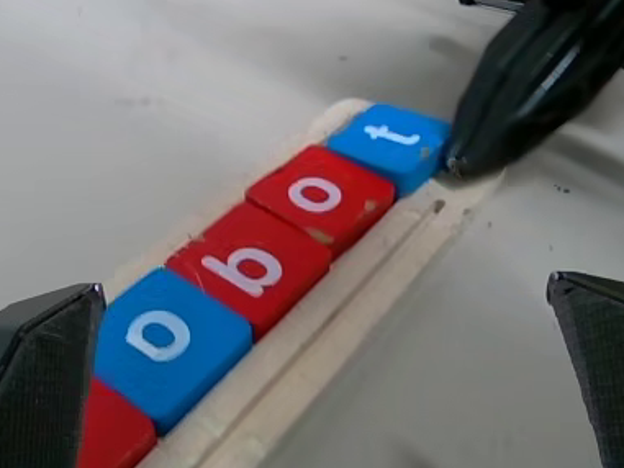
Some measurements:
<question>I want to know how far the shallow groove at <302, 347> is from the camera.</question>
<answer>14.5 centimeters</answer>
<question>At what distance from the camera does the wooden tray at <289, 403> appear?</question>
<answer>13.5 centimeters</answer>
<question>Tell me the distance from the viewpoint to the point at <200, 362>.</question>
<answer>13.5 centimeters</answer>
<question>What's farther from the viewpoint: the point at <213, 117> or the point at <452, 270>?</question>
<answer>the point at <213, 117></answer>
